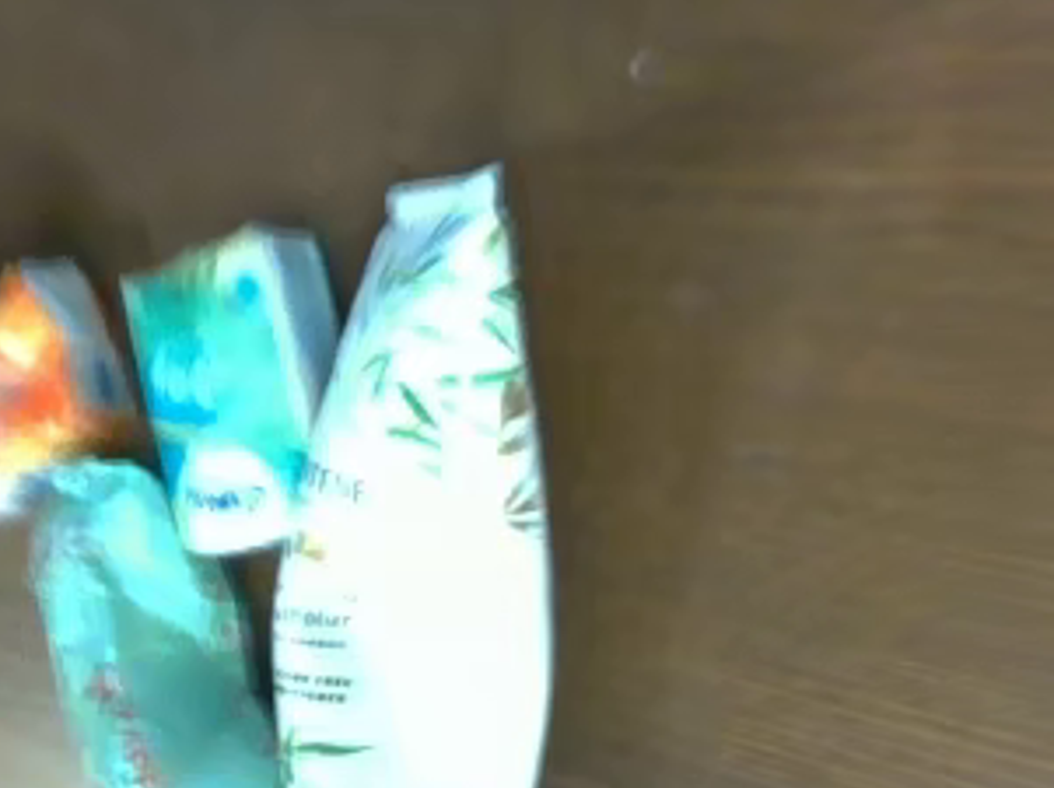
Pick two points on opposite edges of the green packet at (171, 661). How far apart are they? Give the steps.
Real size: about 5.0 cm
Endpoints: (61, 690), (248, 642)
Apparent size = sqrt((248 - 61)^2 + (690 - 642)^2) = 193 px
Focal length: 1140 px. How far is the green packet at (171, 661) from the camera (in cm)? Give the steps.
Distance from the camera = focal length * real size / apparent size = 1140 * 5.0 / 193 = 29.5 cm
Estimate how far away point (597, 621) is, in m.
0.272
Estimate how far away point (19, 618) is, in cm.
38.4
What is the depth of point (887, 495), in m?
0.234
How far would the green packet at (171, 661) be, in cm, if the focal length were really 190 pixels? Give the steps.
Distance from the camera = focal length * real size / apparent size = 190 * 5.0 / 193 = 4.9 cm
